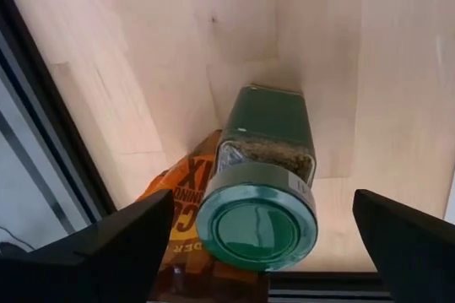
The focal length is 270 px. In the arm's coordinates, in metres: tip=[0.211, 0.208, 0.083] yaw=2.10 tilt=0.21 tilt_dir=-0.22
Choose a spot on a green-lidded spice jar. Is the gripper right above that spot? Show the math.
Green-lidded spice jar: at (261, 221)
Where the gripper would land: (267, 202)
Offset right in the image ~ -0.001 m
Offset up in the image ~ 0.003 m
Image right, in the arm's axes = (cos(yaw), sin(yaw)) = (cos(2.10), sin(2.10)) = (-0.505, 0.863)
Image up, in the arm's axes = (-sin(yaw), cos(yaw)) = (-0.863, -0.505)
Move = offset right * image right + offset up * image up = -0.001 * (-0.505, 0.863) + 0.003 * (-0.863, -0.505) = (-0.002, -0.002) m
New position = tip + move = (0.211, 0.208) + (-0.002, -0.002) = (0.209, 0.206) m
Length of the move = sqrt((-0.002)**2 + (-0.002)**2) = 0.003 m
Lined up (within 0.02 m)? 0.003 < 0.02, so yes
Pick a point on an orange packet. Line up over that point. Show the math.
Orange packet: at (185, 207)
Where the gripper would land: (267, 202)
Offset right in the image ~ -0.043 m
Offset up in the image ~ -0.022 m
Image right, in the arm's axes = (cos(yaw), sin(yaw)) = (cos(2.10), sin(2.10)) = (-0.505, 0.863)
Image up, in the arm's axes = (-sin(yaw), cos(yaw)) = (-0.863, -0.505)
Move = offset right * image right + offset up * image up = -0.043 * (-0.505, 0.863) + (-0.022) * (-0.863, -0.505) = (0.041, -0.026) m
New position = tip + move = (0.211, 0.208) + (0.041, -0.026) = (0.252, 0.182) m
Length of the move = sqrt(0.041**2 + (-0.026)**2) = 0.049 m
Lined up to begin with (within 0.02 m)? 0.049 >= 0.02, so no
